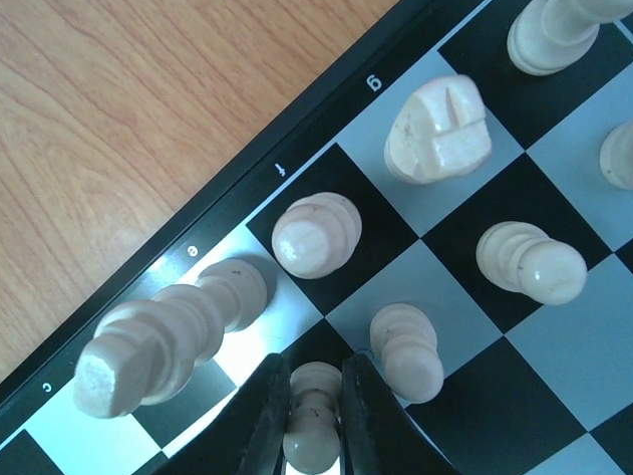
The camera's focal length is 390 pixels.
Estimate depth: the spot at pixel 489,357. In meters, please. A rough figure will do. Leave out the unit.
0.10
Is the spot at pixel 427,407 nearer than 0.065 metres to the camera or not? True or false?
False.
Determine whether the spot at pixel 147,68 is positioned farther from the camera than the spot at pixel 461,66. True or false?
True.
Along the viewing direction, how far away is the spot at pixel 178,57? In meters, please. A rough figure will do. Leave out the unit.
0.12
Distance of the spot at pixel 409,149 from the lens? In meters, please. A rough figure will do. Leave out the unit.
0.07
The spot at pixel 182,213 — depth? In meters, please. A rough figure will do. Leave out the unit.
0.11
